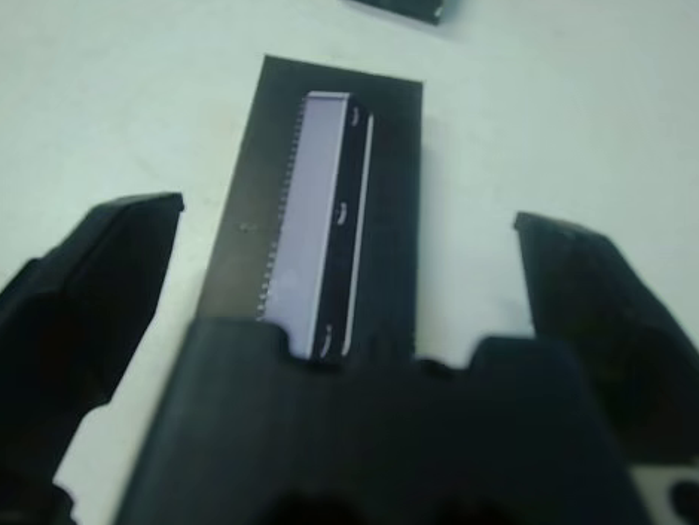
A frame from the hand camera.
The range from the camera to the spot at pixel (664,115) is 192 millimetres.
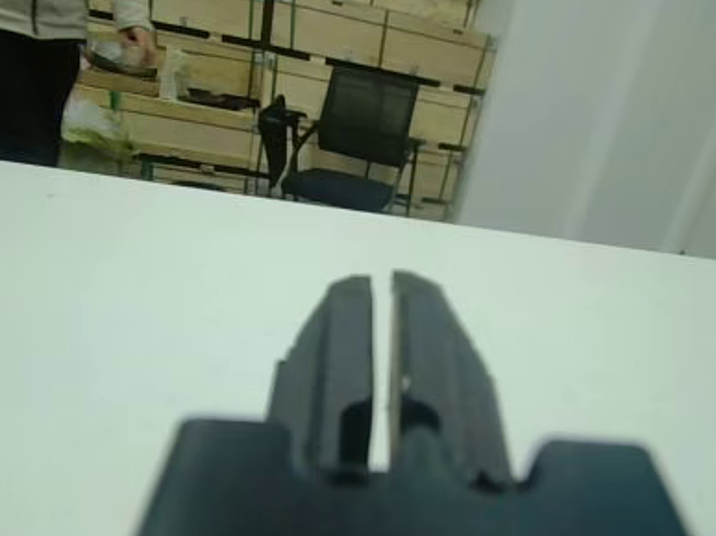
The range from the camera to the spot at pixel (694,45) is 2565 millimetres.
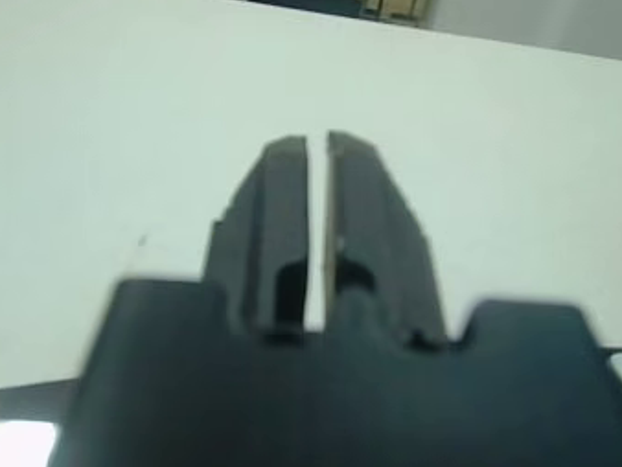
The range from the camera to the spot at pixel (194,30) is 533 millimetres.
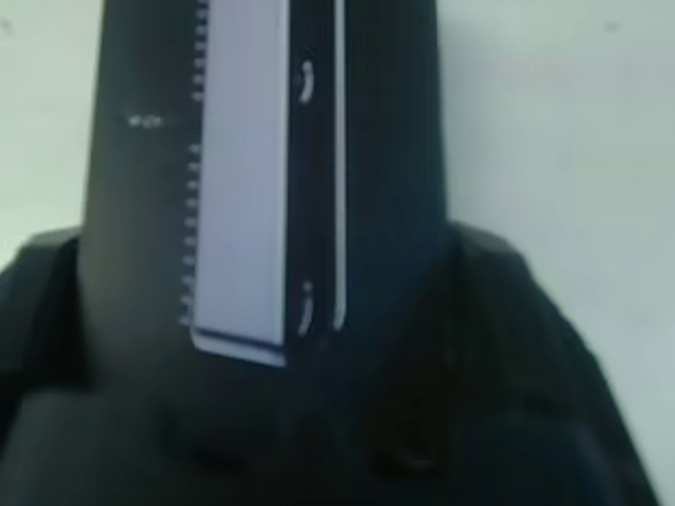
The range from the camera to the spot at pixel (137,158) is 96 millimetres.
